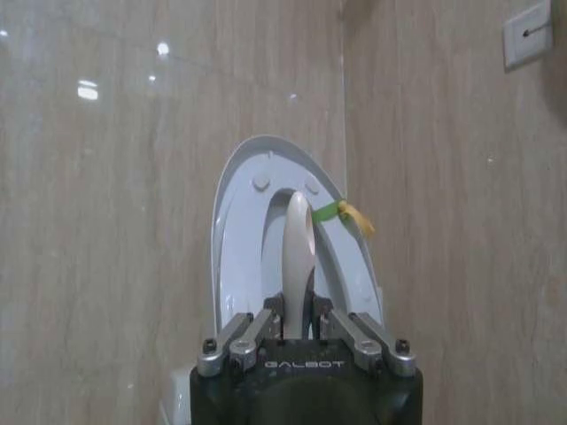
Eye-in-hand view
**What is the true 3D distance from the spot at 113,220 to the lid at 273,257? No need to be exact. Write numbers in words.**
Thirty-nine centimetres.

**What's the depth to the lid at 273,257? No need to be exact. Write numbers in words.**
Sixty-one centimetres.

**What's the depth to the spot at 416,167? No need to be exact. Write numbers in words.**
Eighty-nine centimetres.

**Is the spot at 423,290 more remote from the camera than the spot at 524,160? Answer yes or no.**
Yes.

